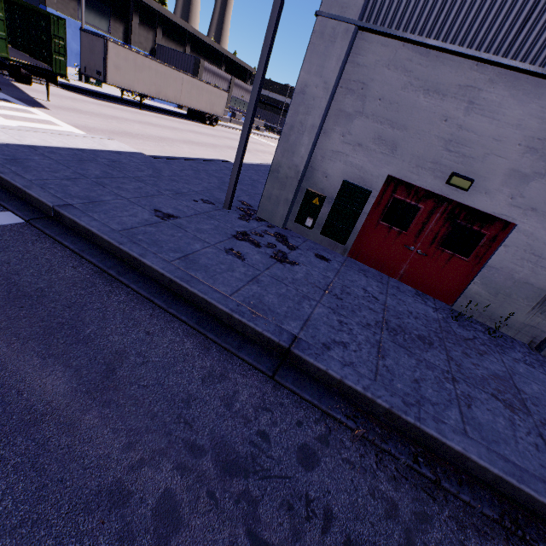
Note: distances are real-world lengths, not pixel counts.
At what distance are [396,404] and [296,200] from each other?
5.87 metres

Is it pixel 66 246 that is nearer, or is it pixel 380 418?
pixel 380 418

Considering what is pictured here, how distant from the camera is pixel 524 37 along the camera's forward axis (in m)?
5.13

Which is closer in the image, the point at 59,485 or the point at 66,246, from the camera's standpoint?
the point at 59,485

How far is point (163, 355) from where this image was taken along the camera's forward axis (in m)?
3.41

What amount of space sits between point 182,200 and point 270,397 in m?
5.89

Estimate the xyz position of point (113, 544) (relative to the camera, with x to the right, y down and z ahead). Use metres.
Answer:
(-1.13, 1.94, 1.94)

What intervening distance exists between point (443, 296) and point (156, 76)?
27.6m

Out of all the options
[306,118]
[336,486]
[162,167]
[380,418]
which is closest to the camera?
[336,486]

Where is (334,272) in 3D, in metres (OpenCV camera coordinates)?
(1.51, -0.01, 6.65)

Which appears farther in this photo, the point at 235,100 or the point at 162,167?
the point at 235,100

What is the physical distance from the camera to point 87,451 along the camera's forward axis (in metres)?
2.35

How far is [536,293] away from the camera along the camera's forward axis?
632 cm

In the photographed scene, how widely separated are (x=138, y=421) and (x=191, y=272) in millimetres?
2471

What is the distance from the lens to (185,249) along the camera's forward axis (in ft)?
17.3

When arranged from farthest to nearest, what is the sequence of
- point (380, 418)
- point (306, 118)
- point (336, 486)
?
point (306, 118)
point (380, 418)
point (336, 486)

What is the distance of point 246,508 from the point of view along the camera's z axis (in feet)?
7.76

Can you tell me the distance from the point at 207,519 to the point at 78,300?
3.05 m

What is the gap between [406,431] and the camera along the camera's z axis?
3.51 meters

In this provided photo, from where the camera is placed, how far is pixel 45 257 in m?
4.22

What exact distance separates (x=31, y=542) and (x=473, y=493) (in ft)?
13.7

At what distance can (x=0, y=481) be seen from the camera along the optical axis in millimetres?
2027

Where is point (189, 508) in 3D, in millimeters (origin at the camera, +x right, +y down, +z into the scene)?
(-685, 1935, 2248)
